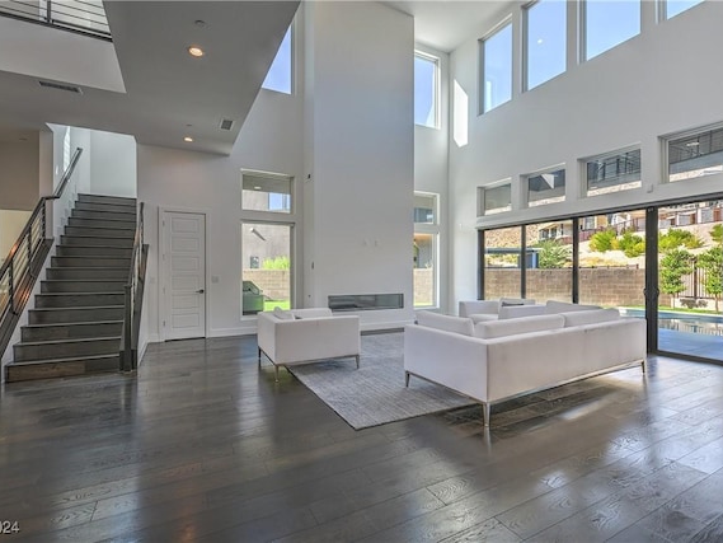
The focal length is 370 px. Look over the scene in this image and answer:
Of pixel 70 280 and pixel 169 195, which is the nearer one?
pixel 70 280

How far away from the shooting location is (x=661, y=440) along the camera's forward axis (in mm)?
2833

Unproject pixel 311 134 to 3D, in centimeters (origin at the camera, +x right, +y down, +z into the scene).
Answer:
(-99, -273, 742)

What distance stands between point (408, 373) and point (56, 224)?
6087 mm

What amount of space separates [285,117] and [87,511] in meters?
7.26

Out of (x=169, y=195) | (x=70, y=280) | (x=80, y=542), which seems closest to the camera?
(x=80, y=542)

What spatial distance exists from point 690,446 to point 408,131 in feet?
23.7

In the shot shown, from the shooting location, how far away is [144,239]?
20.9ft

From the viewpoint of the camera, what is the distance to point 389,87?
8108 mm

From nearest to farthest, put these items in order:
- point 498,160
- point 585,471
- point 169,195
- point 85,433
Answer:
point 585,471 → point 85,433 → point 169,195 → point 498,160

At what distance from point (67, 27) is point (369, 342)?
579 centimetres

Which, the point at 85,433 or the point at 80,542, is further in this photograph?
the point at 85,433

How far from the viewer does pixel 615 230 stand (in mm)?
6322

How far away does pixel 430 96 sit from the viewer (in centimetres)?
989

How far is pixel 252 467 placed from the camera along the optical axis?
2416mm

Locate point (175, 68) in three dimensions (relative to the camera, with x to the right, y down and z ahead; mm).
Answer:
(-1935, -2116, 3856)

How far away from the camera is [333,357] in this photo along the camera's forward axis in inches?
184

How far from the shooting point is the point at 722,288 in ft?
16.6

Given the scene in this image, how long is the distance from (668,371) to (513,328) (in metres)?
2.74

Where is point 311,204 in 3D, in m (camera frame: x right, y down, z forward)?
(-0.98, -1.33, 7.37)

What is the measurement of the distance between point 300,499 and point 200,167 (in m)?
6.33

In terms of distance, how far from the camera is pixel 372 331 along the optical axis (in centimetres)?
776

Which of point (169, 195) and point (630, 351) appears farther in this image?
point (169, 195)
